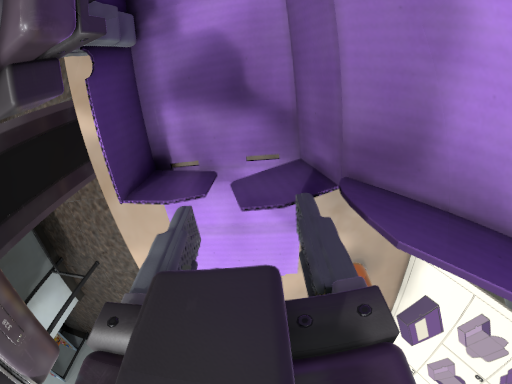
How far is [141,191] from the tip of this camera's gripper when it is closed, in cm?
9.1

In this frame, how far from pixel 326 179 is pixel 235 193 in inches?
2.58

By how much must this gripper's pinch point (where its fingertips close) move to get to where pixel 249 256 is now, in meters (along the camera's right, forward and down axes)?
(0.000, 0.108, 0.054)

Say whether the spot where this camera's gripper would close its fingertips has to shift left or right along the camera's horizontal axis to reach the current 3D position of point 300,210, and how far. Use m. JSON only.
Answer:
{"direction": "right", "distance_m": 0.031}

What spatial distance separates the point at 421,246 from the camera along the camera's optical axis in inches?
2.67

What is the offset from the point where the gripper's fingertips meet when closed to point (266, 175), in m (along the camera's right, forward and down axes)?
(0.015, 0.035, -0.030)

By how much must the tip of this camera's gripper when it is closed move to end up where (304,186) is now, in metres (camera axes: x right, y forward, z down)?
(0.039, 0.006, -0.021)

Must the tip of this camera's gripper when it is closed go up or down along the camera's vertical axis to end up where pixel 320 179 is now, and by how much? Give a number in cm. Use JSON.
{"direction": "up", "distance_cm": 2.6}

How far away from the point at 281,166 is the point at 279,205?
0.06 metres

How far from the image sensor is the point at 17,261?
117.8cm

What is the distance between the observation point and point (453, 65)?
7.1 cm

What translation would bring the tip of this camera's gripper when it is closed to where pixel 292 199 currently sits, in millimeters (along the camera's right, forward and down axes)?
(30, -4, -12)

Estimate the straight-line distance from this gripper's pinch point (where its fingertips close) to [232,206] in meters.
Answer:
0.08

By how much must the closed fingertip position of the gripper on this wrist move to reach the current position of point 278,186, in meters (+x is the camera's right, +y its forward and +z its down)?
(0.022, 0.015, -0.021)

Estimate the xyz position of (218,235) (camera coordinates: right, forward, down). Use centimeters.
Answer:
(-4.0, 25.5, 4.6)

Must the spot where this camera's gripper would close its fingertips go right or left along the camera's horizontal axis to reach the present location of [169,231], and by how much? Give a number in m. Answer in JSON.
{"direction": "left", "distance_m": 0.040}

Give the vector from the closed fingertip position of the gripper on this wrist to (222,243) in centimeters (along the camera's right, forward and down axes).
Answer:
(-2.9, 10.3, 3.9)

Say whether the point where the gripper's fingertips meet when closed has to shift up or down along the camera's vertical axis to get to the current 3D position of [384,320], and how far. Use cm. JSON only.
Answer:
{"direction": "down", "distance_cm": 1.9}

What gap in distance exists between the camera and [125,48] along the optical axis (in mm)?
164

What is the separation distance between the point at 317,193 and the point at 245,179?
0.06 metres
